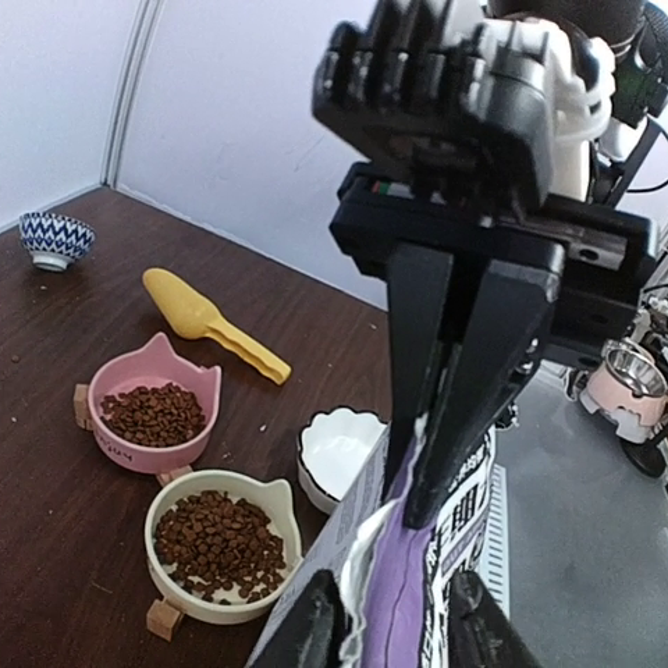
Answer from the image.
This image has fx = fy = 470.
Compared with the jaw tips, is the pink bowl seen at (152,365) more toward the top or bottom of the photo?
top
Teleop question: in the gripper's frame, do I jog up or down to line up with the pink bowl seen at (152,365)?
down
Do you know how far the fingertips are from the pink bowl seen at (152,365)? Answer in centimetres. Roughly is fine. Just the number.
43
